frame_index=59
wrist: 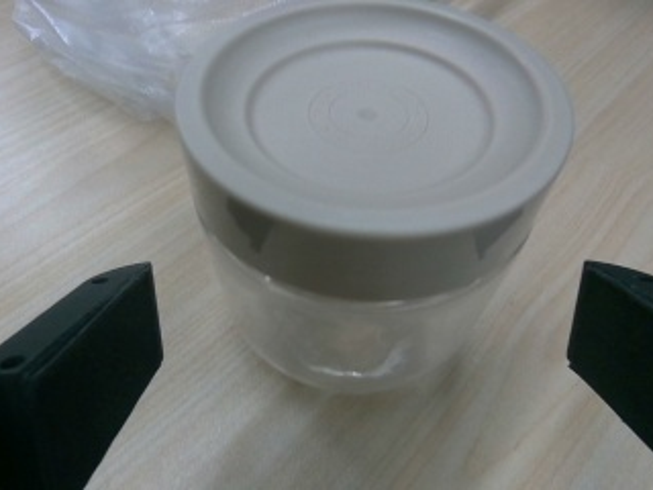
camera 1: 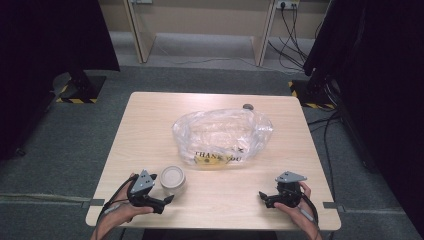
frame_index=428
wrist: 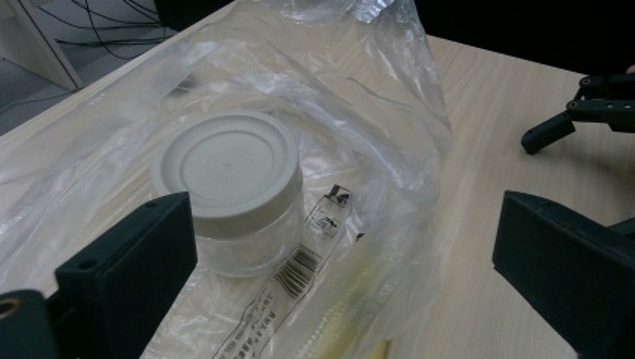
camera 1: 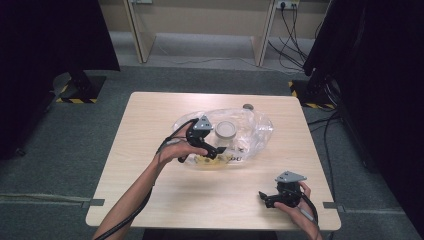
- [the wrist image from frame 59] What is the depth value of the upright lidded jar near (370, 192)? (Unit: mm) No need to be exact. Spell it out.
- eighty-five millimetres
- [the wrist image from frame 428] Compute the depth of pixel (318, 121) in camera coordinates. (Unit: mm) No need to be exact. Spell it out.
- two hundred ninety millimetres
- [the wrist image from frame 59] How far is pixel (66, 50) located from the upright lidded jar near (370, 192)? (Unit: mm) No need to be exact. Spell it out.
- two hundred twenty-six millimetres
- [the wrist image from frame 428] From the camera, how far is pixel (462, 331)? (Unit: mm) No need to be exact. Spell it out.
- two hundred four millimetres
